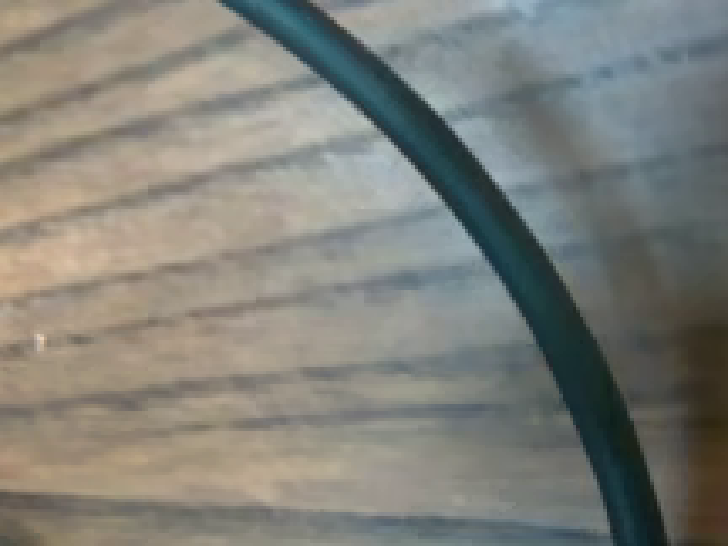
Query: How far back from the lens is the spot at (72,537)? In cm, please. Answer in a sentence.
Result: From the lens, the spot at (72,537) is about 13.7 centimetres away.
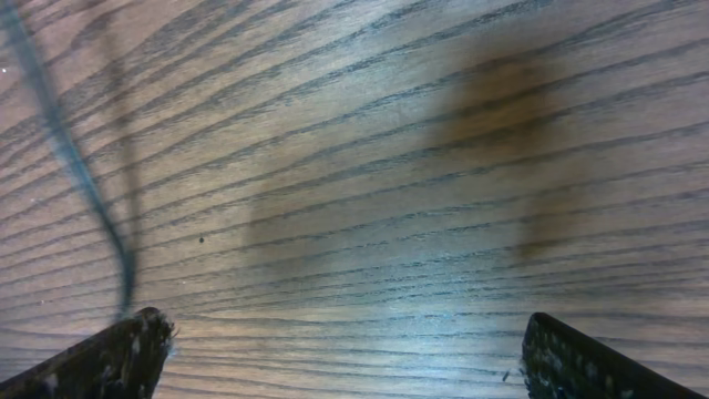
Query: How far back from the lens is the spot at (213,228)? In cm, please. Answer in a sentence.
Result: From the lens, the spot at (213,228) is about 14.1 centimetres away.
